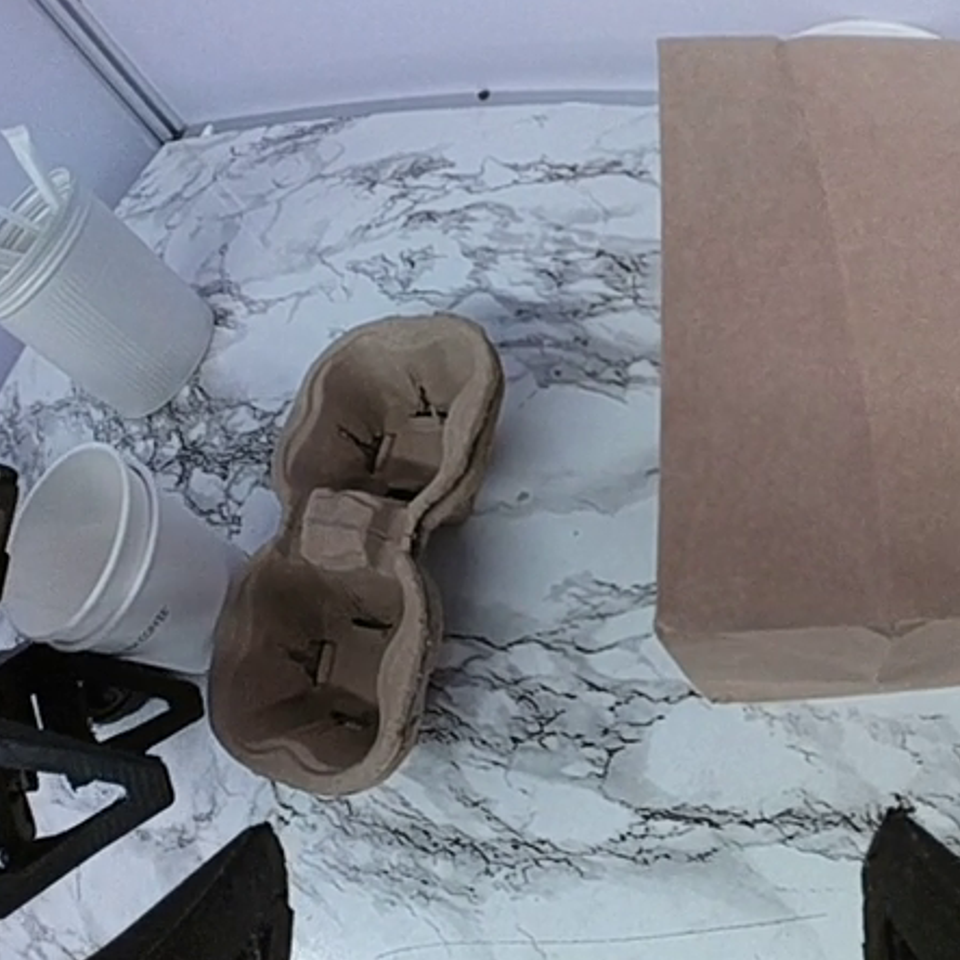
Q: Would the brown pulp cup carrier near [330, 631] remain out ahead of the end effector after it moves 0.1 m forward? Write 1 for yes and 0 for no.
A: 1
Q: left/right distance from the fingertips to the brown pulp cup carrier
A: left by 0.112 m
